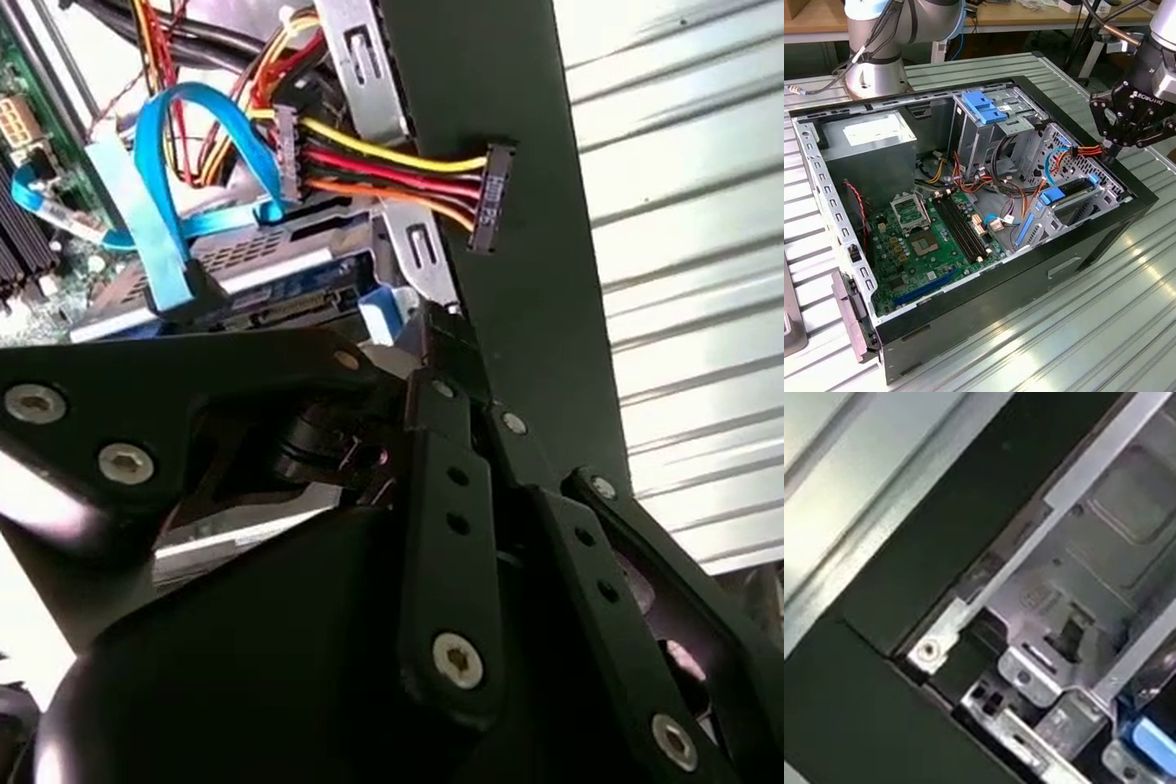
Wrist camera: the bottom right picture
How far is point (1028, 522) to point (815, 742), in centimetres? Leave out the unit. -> 7.3
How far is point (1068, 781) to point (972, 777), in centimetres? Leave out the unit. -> 2.3
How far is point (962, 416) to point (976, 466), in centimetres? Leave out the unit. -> 18.4
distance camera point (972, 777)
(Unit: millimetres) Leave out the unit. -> 185
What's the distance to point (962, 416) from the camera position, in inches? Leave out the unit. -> 14.0
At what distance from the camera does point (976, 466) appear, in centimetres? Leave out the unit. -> 17.8
